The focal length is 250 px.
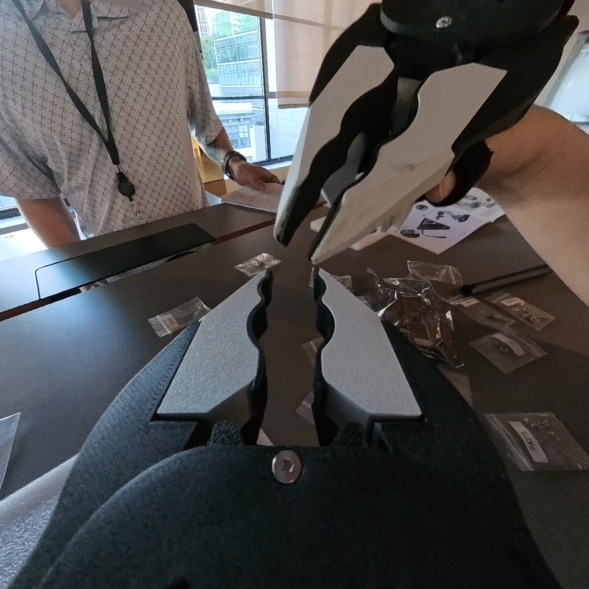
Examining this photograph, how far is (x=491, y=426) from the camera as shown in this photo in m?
0.200

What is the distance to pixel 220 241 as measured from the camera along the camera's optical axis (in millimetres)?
463

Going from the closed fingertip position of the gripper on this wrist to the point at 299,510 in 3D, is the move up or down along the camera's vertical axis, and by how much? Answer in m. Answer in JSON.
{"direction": "down", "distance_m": 0.053}

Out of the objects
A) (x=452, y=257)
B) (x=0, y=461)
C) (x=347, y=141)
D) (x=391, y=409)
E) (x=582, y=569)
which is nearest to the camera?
(x=391, y=409)

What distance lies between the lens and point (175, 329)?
279 millimetres

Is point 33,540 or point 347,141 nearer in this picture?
point 347,141

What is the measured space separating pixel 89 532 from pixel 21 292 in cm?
44.3

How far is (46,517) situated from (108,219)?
603 mm

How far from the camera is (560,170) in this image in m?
0.160

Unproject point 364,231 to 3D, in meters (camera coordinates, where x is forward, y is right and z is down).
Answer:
(0.098, 0.028, -0.025)

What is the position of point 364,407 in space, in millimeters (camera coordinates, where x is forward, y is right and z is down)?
(65, 18, 30)

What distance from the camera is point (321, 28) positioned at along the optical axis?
10.944ft

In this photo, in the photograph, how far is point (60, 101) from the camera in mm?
460

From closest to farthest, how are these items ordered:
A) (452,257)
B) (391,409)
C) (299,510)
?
(299,510) < (391,409) < (452,257)

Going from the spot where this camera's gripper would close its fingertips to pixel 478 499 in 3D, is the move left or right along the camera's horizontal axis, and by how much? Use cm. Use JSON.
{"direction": "right", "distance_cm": 3.7}

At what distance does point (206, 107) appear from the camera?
655 mm

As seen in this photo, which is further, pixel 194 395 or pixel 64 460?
pixel 64 460

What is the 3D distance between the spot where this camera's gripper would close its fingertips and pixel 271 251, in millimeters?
274

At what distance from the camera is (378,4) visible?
0.123 metres

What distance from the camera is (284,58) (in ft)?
10.538

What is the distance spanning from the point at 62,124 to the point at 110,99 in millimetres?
103

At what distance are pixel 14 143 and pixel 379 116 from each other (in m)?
0.755

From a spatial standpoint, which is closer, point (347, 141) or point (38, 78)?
point (347, 141)

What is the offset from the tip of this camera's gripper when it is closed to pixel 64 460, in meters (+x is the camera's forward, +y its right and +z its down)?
(0.028, -0.168, 0.136)

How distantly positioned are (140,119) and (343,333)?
2.194 ft

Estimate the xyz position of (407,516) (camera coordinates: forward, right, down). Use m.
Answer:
(0.044, 0.020, 0.039)

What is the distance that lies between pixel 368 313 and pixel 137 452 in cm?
8.3
